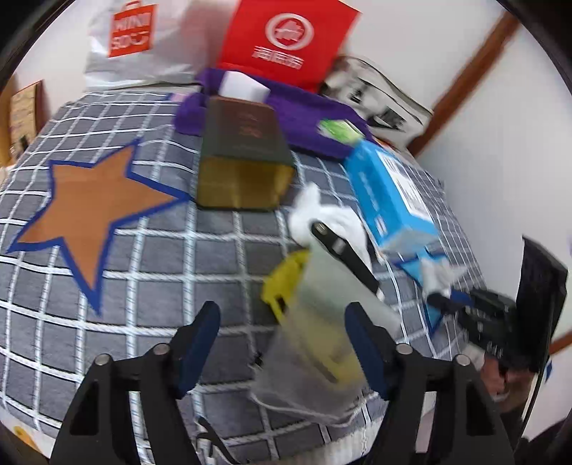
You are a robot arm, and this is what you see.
The z-distance from the camera to the point at 150,204 is 16.6 cm.
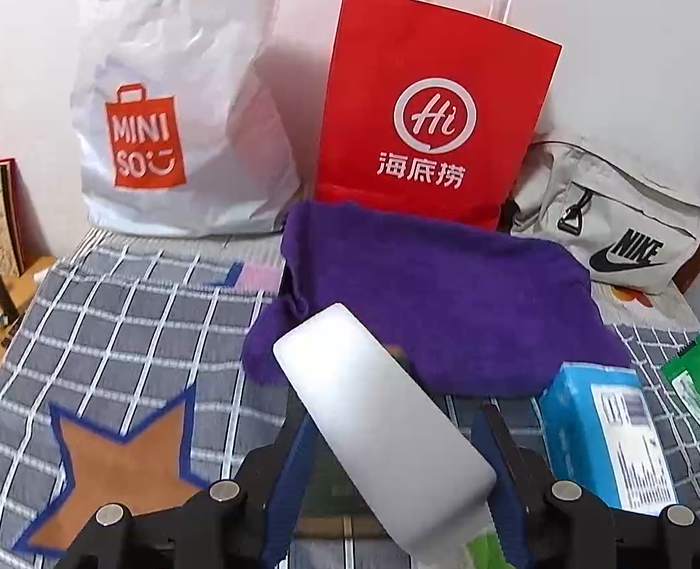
The z-distance from the camera to the point at 428,188 is 44.0 cm.
